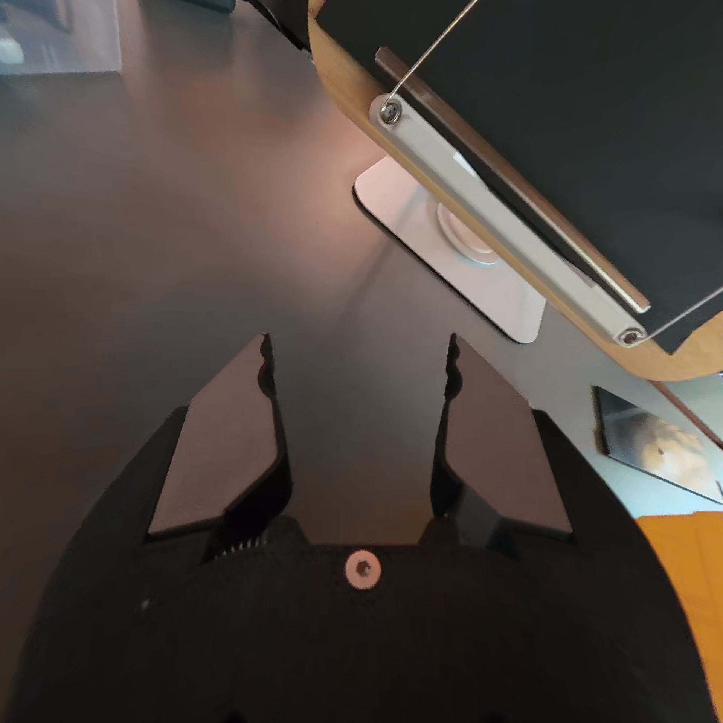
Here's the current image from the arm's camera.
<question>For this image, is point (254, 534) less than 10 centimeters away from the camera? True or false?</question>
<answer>True.</answer>
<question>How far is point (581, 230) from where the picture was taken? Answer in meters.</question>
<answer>Roughly 0.180 meters from the viewpoint.</answer>
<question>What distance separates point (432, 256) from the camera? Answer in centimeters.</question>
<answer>Somewhere near 27.7 centimeters.</answer>
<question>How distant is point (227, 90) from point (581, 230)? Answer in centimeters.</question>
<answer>They're about 28.9 centimeters apart.</answer>
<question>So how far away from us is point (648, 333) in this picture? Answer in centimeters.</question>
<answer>Close to 19.5 centimeters.</answer>
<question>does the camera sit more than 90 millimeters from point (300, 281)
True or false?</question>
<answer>True.</answer>
